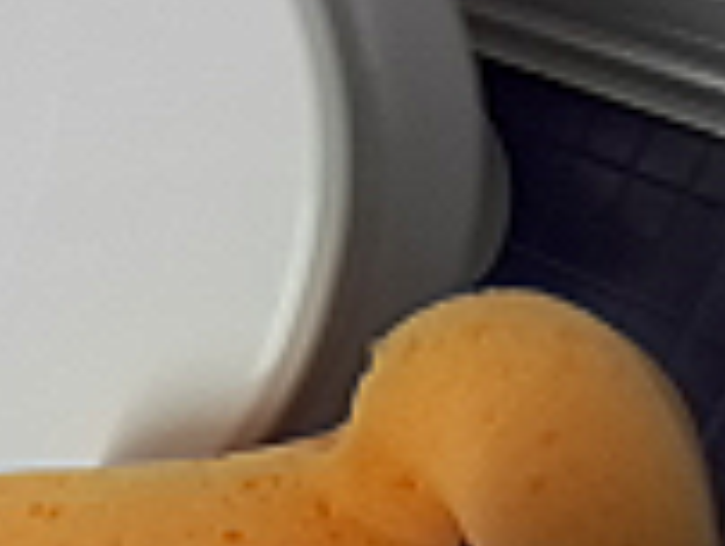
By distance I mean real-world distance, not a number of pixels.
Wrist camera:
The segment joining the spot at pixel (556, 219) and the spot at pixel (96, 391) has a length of 18.2 inches.
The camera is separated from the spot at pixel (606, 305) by 21.8 inches.
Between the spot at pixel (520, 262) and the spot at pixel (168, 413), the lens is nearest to the spot at pixel (168, 413).
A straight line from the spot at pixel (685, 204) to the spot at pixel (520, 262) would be 6.1 inches long.
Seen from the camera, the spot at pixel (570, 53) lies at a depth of 20.3 inches.
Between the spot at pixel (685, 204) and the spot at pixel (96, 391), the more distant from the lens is the spot at pixel (685, 204).
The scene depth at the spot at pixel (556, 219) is 22.5 inches.
